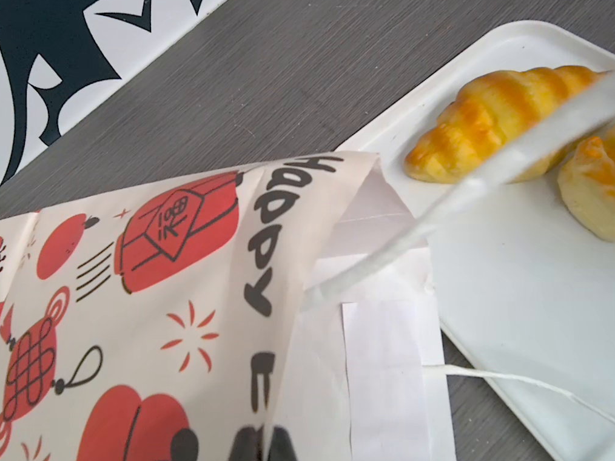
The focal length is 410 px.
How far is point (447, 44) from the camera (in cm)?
36.1
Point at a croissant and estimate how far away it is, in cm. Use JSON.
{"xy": [504, 100], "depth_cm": 26.2}
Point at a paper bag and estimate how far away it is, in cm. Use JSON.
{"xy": [108, 353], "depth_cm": 14.7}
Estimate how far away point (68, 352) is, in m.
0.165
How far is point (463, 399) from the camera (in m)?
0.240
